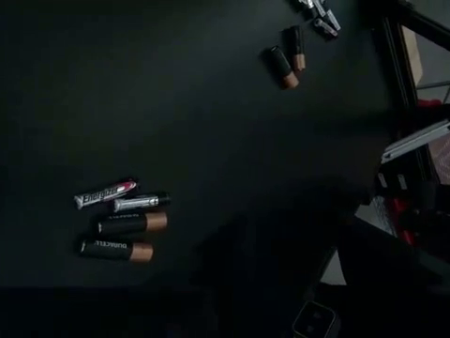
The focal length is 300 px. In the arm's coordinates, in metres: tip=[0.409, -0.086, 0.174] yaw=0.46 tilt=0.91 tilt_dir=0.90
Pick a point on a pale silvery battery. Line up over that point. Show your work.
Pale silvery battery: pixel (147, 201)
Going straight down, the gripper lands at: (110, 198)
Error right in the picture ≈ 0.026 m
Error up in the picture ≈ -0.004 m
Picture right, in the arm's axes = (cos(yaw), sin(yaw)) = (cos(0.46), sin(0.46)) = (0.896, 0.444)
Picture up, in the arm's axes = (-sin(yaw), cos(yaw)) = (-0.444, 0.896)
Move = error right × picture right + error up × picture up = 0.026 × (0.896, 0.444) + (-0.004) × (-0.444, 0.896) = (0.025, 0.008) m
New position = tip + move = (0.409, -0.086) + (0.025, 0.008) = (0.434, -0.078) m
Distance to move = √(0.025² + 0.008²) = 0.026 m
Lined up to begin with (within 0.02 m)? 0.026 ≥ 0.02, so no
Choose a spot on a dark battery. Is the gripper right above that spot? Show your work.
Dark battery: pixel (127, 223)
Going straight down, the gripper lands at: (110, 198)
Error right in the picture ≈ 0.010 m
Error up in the picture ≈ -0.020 m
Picture right, in the arm's axes = (cos(yaw), sin(yaw)) = (cos(0.46), sin(0.46)) = (0.896, 0.444)
Picture up, in the arm's axes = (-sin(yaw), cos(yaw)) = (-0.444, 0.896)
Move = error right × picture right + error up × picture up = 0.010 × (0.896, 0.444) + (-0.020) × (-0.444, 0.896) = (0.018, -0.013) m
New position = tip + move = (0.409, -0.086) + (0.018, -0.013) = (0.427, -0.099) m
Distance to move = √(0.018² + (-0.013)²) = 0.022 m
Lined up (within 0.02 m)? 0.022 ≥ 0.02, so no
